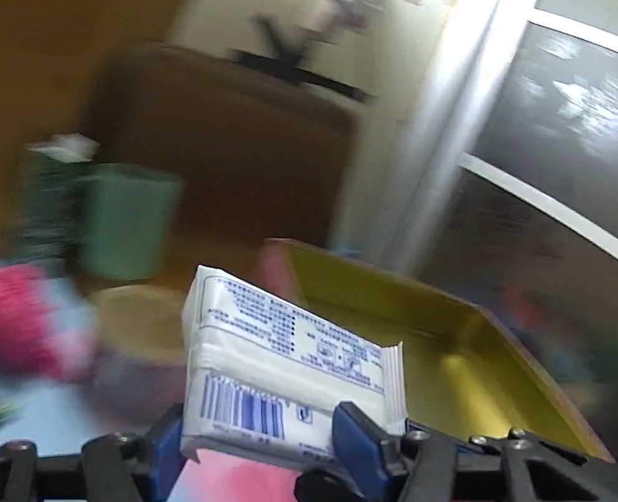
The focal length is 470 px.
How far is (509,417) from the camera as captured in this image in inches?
18.85

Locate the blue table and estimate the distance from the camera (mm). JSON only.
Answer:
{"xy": [60, 408], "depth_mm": 248}

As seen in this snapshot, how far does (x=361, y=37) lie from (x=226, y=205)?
301 millimetres

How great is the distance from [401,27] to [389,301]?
0.403 m

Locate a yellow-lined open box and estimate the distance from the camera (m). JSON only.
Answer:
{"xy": [434, 339], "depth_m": 0.592}

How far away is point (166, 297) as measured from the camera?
32.5 cm

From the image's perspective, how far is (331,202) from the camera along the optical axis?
0.656 meters

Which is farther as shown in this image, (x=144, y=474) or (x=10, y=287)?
(x=10, y=287)

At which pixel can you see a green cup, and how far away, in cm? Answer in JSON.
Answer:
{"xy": [128, 221], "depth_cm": 42.4}

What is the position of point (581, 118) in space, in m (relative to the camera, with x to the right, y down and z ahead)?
(0.400, -0.203, 0.581)

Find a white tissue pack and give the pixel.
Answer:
(278,371)

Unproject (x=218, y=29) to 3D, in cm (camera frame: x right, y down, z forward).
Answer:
(-9.4, -24.9, 47.0)

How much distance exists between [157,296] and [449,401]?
350mm

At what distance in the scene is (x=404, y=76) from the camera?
68.0 centimetres

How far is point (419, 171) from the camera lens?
29.26 inches

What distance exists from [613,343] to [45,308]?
0.647 m

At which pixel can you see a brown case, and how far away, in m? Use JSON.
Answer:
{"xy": [222, 152], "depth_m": 0.516}

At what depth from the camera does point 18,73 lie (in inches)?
14.07

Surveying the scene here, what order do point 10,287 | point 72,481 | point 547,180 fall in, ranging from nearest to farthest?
point 72,481, point 10,287, point 547,180

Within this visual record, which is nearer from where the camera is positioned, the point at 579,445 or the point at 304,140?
the point at 579,445

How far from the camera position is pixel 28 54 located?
13.96 inches

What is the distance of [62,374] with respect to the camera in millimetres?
272
